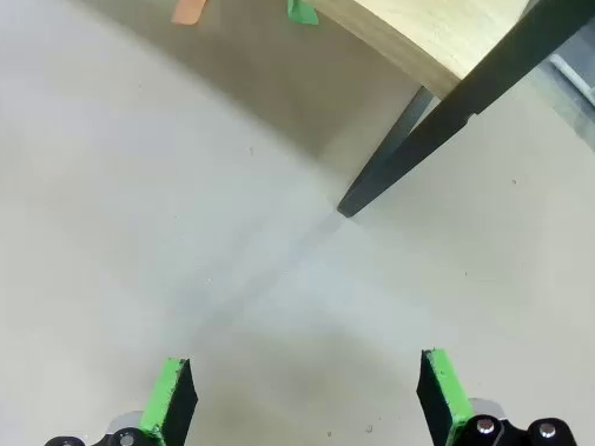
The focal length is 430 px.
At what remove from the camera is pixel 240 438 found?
0.765 feet

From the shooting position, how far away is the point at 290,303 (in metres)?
0.25

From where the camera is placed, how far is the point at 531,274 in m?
0.28

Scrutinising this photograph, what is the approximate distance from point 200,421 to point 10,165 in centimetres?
21.3

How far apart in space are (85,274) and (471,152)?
0.28m

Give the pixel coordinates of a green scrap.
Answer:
[301,10]

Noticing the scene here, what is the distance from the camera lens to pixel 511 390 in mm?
264

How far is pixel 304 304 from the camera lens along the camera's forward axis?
0.26 metres

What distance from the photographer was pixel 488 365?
26.5 centimetres

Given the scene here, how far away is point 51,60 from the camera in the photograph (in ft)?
0.86

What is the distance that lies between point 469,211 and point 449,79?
19.1 centimetres

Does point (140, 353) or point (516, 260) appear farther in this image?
point (516, 260)

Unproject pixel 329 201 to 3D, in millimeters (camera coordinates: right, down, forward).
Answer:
(20, -14, 270)

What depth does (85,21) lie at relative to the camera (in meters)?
0.27

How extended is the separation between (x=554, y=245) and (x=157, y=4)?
1.182 feet

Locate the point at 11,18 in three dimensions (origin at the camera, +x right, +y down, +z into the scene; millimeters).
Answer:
(-233, -172, 263)

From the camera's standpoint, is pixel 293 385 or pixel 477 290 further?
pixel 477 290

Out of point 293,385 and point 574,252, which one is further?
point 574,252
